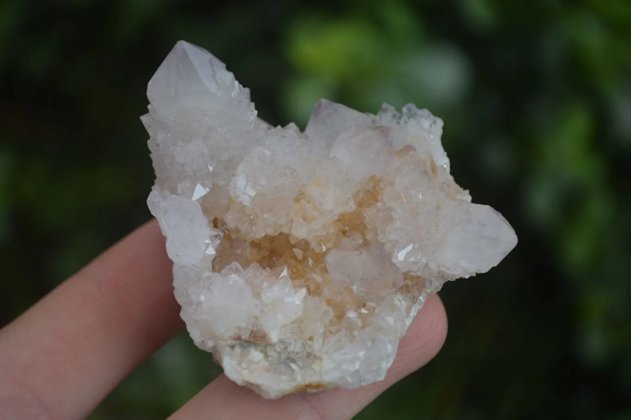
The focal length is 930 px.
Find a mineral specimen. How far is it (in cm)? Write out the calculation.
Pixel: (305, 228)
Edges: (143, 122), (424, 299)
Span in the image = √((424 − 143)² + (299 − 122)²) = 332 px
True span ≈ 5.6 cm
Distance from the camera = focal length × true span ÷ span in the image = 930 × 5.6 ÷ 332 = 15.7 cm
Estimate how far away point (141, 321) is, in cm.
19.2
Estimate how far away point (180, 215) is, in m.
0.15
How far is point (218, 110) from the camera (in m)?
0.16
